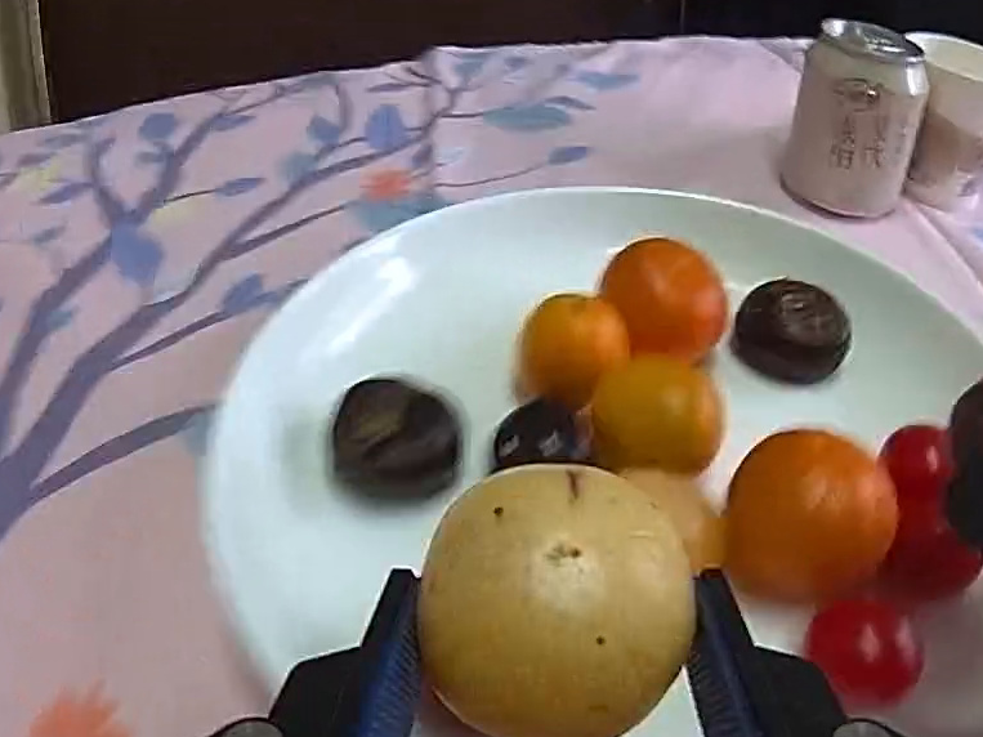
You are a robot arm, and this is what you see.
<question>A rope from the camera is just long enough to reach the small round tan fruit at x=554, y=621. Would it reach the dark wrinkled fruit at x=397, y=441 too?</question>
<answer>no</answer>
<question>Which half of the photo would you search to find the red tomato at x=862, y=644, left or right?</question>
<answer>right</answer>
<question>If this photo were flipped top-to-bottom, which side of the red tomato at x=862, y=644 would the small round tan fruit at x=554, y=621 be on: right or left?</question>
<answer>left</answer>
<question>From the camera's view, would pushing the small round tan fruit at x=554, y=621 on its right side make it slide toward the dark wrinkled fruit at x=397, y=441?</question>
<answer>yes</answer>
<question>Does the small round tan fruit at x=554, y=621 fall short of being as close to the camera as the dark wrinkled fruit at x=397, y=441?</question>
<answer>no</answer>
